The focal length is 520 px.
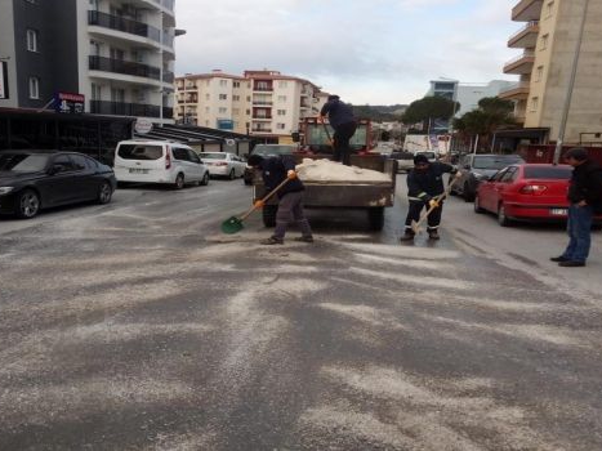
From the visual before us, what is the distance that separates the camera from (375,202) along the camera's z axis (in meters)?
8.96

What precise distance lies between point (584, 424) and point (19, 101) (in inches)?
1249

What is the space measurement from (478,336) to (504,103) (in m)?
51.6

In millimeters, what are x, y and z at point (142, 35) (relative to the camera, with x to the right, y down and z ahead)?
(-11630, -13960, 38724)

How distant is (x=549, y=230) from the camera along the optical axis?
35.3 ft

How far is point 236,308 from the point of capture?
5036 mm

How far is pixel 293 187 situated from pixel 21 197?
5.74m

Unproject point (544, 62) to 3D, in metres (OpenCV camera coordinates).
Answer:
(16.92, -11.32, 36.10)

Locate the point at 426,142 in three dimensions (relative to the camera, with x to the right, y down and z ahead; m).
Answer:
(13.27, -8.82, 55.39)

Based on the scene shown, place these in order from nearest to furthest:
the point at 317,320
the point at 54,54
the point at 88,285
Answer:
the point at 317,320
the point at 88,285
the point at 54,54

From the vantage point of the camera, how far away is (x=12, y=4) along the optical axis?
27519 millimetres

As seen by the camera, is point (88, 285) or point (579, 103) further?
point (579, 103)

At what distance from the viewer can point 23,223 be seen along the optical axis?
1003 cm

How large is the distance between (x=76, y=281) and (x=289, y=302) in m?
2.53

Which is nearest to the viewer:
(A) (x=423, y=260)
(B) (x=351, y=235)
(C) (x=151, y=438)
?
(C) (x=151, y=438)

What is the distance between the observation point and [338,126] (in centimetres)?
1111

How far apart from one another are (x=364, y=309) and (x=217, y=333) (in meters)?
1.49

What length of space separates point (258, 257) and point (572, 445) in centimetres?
494

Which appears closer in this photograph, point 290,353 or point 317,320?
point 290,353

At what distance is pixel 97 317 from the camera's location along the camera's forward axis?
4.78 meters

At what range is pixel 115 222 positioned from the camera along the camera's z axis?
10540mm

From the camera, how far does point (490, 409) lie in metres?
3.22
